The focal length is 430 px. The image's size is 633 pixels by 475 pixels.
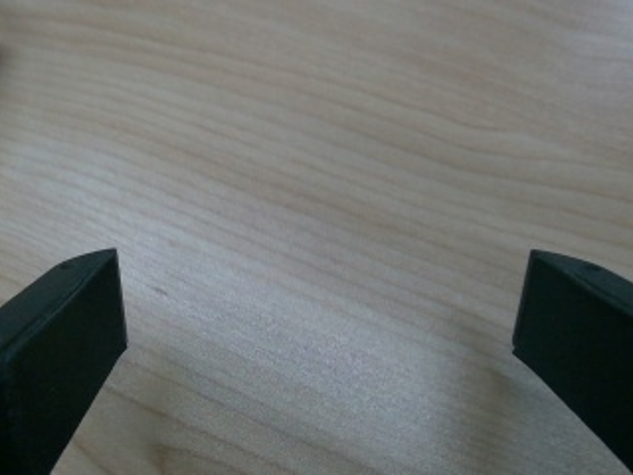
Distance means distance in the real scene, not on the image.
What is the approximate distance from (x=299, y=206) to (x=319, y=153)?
0.070ft

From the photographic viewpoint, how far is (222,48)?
0.162 metres

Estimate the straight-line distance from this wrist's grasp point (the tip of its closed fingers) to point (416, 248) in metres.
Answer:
0.031

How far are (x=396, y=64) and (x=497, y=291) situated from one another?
0.091 m

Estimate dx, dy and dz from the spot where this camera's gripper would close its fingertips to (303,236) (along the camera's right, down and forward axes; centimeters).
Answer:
(-0.3, -0.7, 1.2)

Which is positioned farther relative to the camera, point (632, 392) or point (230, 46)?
point (230, 46)

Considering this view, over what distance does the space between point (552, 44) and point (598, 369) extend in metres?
0.139

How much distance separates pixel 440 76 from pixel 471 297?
84mm

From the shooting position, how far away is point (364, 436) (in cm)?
10.0

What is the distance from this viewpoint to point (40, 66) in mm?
156

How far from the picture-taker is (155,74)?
15.5 centimetres

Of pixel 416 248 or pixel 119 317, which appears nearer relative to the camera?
pixel 119 317

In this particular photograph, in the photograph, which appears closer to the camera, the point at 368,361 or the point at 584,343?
the point at 584,343

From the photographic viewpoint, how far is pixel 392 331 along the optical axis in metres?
0.112

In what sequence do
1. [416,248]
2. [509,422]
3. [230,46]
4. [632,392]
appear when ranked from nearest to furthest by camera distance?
1. [632,392]
2. [509,422]
3. [416,248]
4. [230,46]

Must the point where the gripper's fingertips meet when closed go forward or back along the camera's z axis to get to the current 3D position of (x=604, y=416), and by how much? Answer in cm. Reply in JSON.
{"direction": "back", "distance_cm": 4.0}

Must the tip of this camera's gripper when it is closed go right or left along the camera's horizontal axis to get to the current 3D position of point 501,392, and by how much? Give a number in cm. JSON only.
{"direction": "right", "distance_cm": 4.5}

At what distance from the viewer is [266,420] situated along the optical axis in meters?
0.101

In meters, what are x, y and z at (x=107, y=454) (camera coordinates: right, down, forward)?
(-0.048, 0.050, 0.095)

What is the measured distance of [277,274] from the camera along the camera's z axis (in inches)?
4.67

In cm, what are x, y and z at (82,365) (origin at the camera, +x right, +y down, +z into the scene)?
(-3.9, 2.1, 6.9)

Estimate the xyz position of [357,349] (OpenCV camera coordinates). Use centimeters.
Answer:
(1.0, 2.8, 11.0)

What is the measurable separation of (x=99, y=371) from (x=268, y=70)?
0.121 metres

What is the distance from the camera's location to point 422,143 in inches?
5.62

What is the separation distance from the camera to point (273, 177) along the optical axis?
0.440 ft

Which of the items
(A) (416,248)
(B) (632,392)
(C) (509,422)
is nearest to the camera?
(B) (632,392)

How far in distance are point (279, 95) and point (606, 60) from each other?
0.119m
